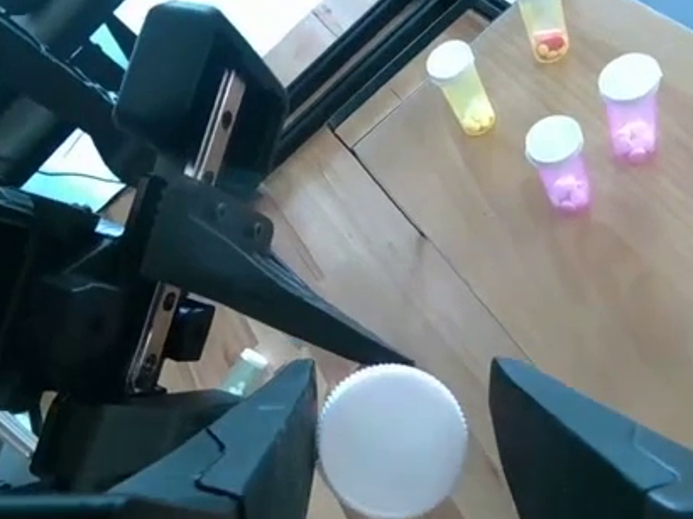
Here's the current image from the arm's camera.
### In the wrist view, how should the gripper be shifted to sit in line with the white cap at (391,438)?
left 0.2 in, down 0.2 in

